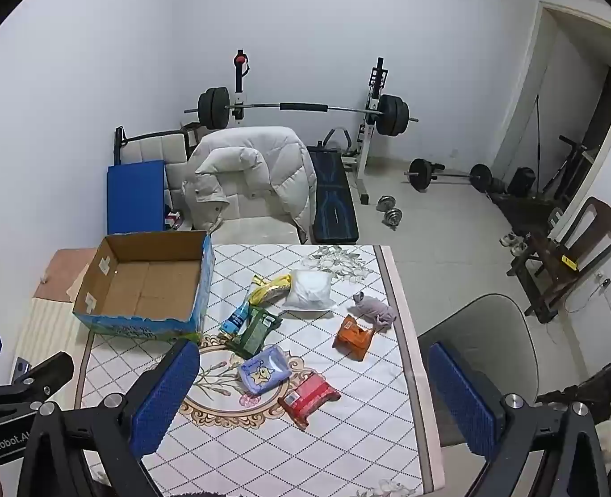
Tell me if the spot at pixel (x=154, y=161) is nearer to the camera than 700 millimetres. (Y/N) N
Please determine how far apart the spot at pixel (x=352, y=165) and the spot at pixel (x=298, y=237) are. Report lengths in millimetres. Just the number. 1324
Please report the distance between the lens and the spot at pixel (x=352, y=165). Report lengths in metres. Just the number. 2.294
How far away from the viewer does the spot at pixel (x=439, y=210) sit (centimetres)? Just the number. 214.2
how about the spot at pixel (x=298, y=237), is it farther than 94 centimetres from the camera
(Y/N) Y
